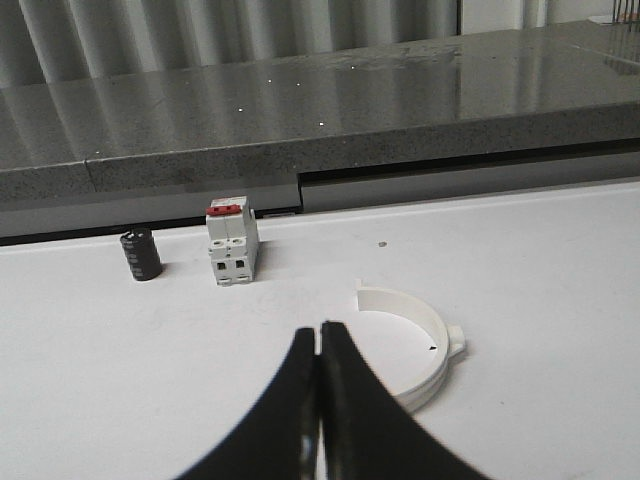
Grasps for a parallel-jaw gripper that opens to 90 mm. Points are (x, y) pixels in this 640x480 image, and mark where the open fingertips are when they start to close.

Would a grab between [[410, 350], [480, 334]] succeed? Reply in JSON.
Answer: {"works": true}

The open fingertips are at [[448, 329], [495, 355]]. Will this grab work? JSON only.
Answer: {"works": false, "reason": "finger_hits_object"}

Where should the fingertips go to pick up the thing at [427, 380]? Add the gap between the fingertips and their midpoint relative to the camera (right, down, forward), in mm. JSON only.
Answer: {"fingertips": [[412, 331], [451, 323]], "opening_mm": 31, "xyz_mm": [89, 77, 383]}

